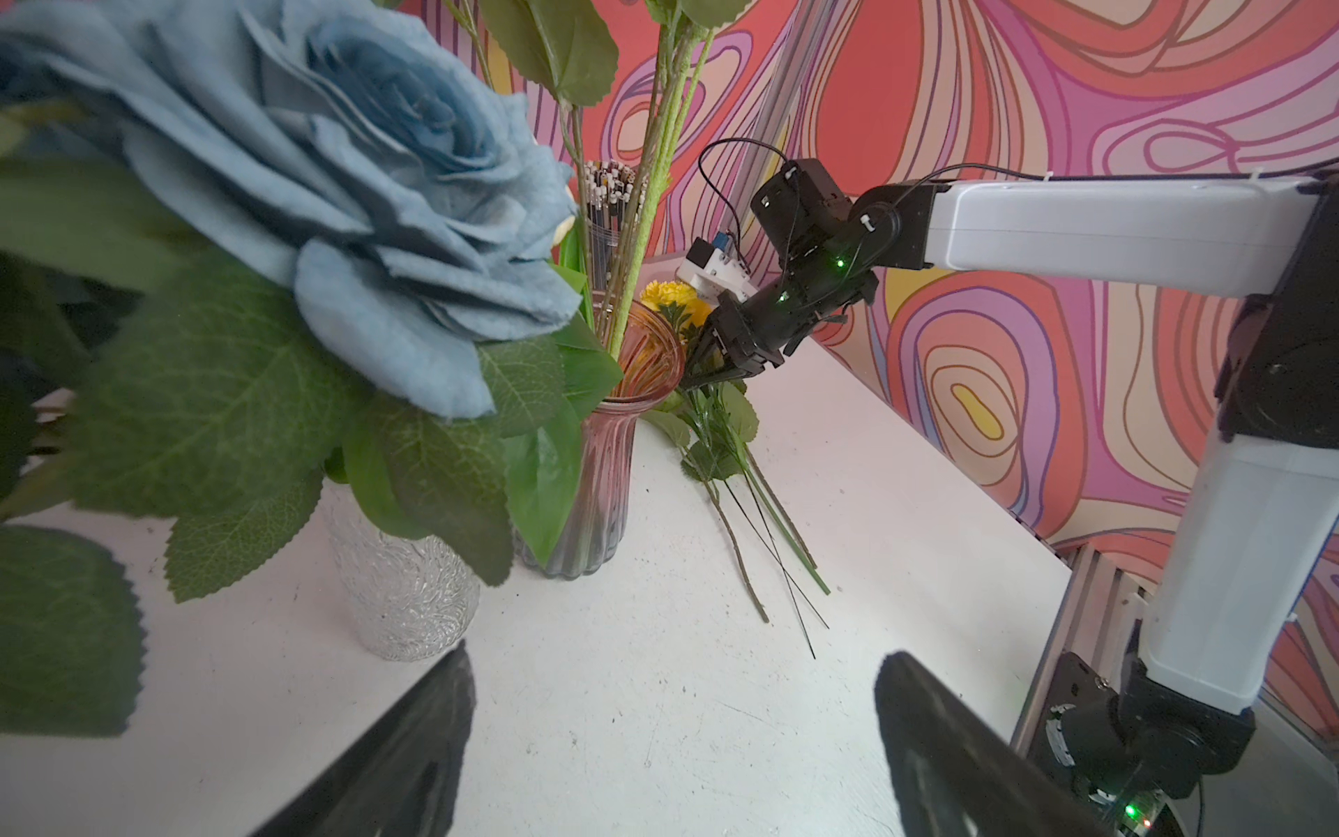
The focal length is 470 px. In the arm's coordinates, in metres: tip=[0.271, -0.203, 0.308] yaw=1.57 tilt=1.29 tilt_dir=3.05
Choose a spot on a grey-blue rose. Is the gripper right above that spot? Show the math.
Grey-blue rose: pixel (300, 120)
Where the gripper would land: below the image
Gap right in the image ≈ -0.080 m
Gap up in the image ≈ 0.049 m
Image right, in the arm's axes = (cos(yaw), sin(yaw)) = (cos(1.57), sin(1.57)) = (0.001, 1.000)
Image up, in the arm's axes = (-sin(yaw), cos(yaw)) = (-1.000, 0.001)
Move = gap right × image right + gap up × image up = -0.080 × (0.001, 1.000) + 0.049 × (-1.000, 0.001) = (-0.049, -0.080) m
Goal = tip + move = (0.271, -0.203) + (-0.049, -0.080) = (0.222, -0.283) m
Length of the move = √((-0.049)² + (-0.080)²) = 0.094 m
Lined up (within 0.02 m)? 0.094 ≥ 0.02, so no
